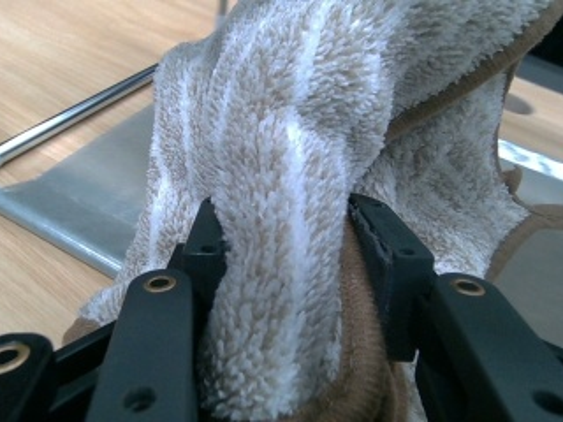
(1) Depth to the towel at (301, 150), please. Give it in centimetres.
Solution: 8.1 cm
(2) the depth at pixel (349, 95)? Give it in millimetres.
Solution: 84 mm
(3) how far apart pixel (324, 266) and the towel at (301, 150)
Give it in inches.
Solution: 1.0 in
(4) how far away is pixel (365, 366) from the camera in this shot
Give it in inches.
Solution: 3.0 in
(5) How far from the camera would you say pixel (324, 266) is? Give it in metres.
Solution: 0.079 m
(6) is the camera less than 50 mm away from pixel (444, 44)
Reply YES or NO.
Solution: NO
